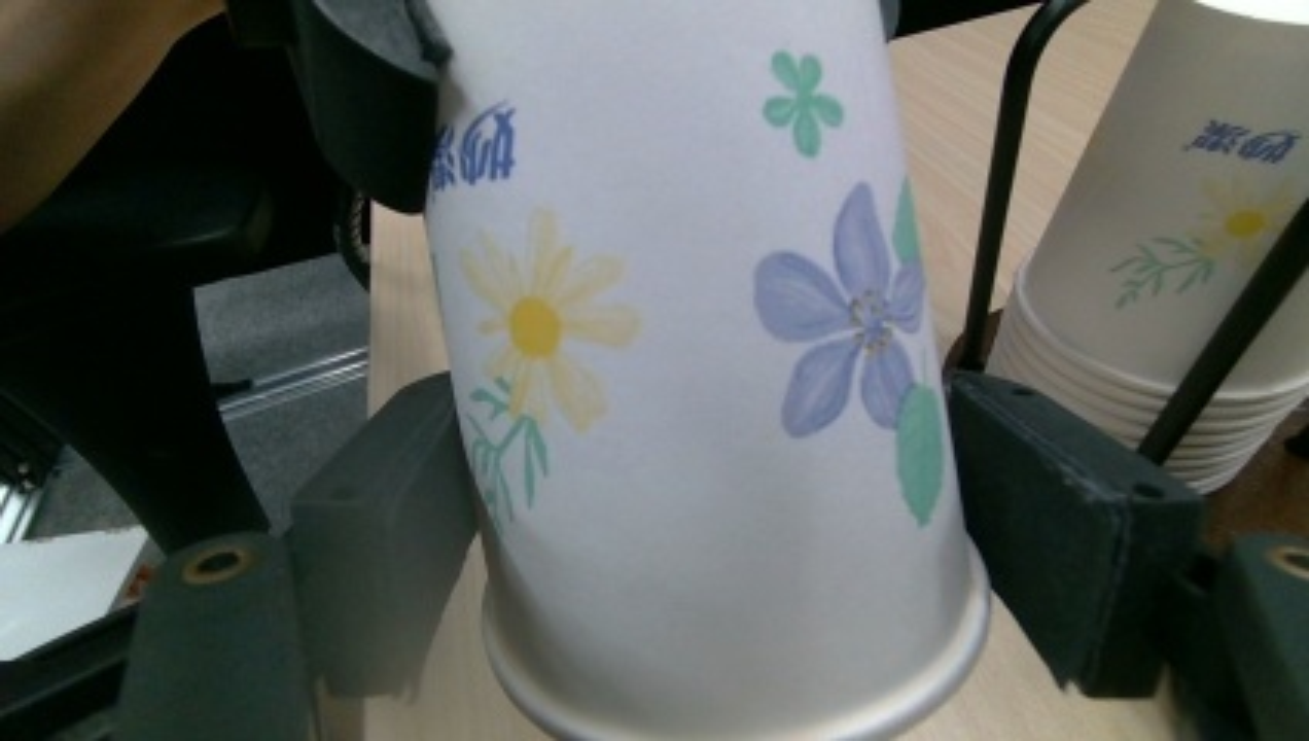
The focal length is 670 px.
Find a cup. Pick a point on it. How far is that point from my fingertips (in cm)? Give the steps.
Where the fingertips would meet: at (705, 421), depth ≈ 11.2 cm
Cup: at (739, 591), depth ≈ 5.7 cm
Forward = object depth - fingertip depth = 5.7 - 11.2 = -5.5 cm
Right of the fingertips ≈ -0.1 cm
Down from the fingertips ≈ 1.1 cm
Straight-line distance = √(forward² + right² + down²) = √((-5.5)² + (-0.1)² + 1.1²) = 5.6 cm
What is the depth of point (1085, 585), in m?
0.06
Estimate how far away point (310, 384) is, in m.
1.40
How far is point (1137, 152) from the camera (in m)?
0.14
